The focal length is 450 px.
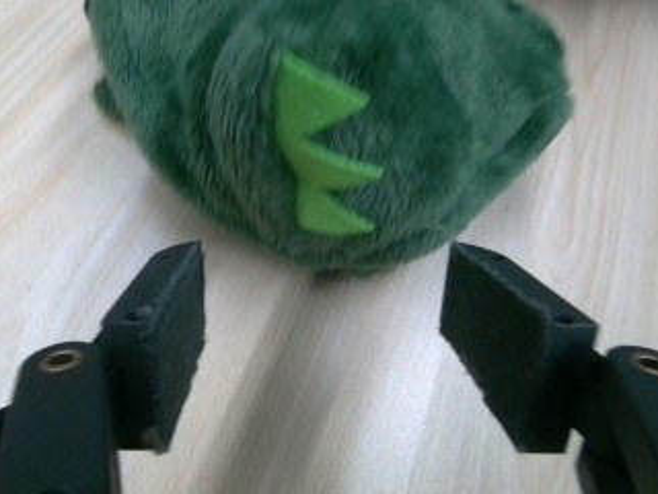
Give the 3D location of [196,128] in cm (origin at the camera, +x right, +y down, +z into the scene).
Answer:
(-3.6, -3.2, 11.8)

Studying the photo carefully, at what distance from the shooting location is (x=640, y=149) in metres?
0.221

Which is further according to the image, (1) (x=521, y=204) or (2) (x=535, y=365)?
(1) (x=521, y=204)

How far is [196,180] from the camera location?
0.129 meters

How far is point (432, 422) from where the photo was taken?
14.7 cm

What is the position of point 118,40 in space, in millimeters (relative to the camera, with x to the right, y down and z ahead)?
(-61, -60, 123)

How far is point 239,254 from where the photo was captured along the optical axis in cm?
15.7

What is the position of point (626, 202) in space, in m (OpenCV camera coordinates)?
(0.127, -0.019, 0.204)

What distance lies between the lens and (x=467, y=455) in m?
0.145

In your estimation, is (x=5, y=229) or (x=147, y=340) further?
(x=5, y=229)

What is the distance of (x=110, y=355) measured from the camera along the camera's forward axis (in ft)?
0.217

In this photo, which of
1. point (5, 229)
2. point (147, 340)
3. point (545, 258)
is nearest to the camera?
point (147, 340)

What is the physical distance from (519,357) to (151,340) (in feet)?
0.200

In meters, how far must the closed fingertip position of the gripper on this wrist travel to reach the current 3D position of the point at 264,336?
0.045

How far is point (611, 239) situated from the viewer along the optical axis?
0.636 ft

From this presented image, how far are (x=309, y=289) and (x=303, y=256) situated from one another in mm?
26

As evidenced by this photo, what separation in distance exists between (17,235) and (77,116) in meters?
0.054

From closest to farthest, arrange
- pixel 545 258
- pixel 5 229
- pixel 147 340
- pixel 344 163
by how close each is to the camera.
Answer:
pixel 147 340 → pixel 344 163 → pixel 5 229 → pixel 545 258

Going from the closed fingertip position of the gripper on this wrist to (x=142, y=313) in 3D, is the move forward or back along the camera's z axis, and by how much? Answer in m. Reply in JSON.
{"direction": "back", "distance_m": 0.046}

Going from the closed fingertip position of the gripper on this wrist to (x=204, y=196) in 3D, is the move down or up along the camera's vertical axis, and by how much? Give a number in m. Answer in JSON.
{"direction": "up", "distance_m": 0.023}

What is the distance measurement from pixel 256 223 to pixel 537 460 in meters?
0.117

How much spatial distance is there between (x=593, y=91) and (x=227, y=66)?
20.3 cm

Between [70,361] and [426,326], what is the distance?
4.80 inches

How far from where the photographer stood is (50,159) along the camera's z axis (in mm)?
157

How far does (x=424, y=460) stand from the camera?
142 millimetres

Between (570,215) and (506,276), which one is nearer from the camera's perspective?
(506,276)

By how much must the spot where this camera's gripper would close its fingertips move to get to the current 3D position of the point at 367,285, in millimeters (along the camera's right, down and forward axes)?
(15, 6, 48)
